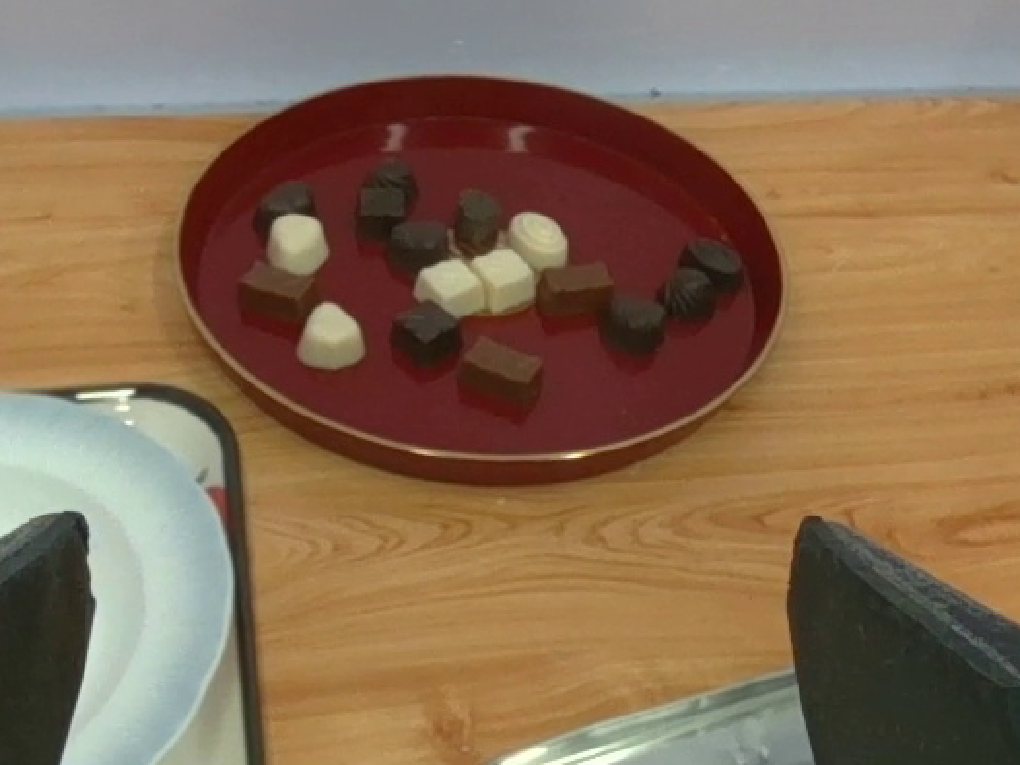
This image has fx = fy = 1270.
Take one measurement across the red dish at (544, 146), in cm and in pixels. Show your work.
True size ≈ 29.9 cm
Opposite edges: (179, 279), (782, 279)
Size in pixels = 782 - 179 = 603 px
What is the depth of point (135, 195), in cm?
67.9
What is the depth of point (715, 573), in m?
0.52
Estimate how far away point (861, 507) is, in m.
0.55
